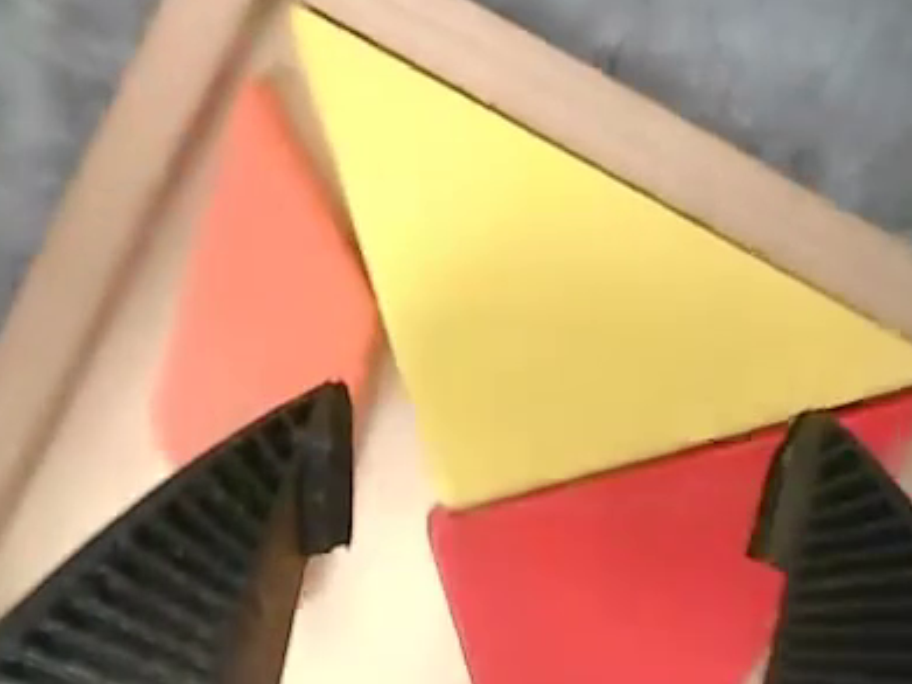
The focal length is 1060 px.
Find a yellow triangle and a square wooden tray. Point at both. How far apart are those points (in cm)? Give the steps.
Yellow triangle: pixel (579, 334), depth: about 13.8 cm
Square wooden tray: pixel (50, 451), depth: about 15.1 cm
Difference in the image plane: about 7.5 cm
Depth difference = 15.1 - 13.8 = 1.3 cm
Straight-line distance = sqrt(difference in the image plane^2 + depth difference^2) = sqrt(7.5^2 + 1.3^2) = 7.6 cm
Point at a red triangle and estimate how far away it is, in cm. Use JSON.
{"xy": [614, 610], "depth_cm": 14.0}
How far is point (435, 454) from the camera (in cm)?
14.2
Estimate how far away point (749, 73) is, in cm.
14.0
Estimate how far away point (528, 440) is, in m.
0.140
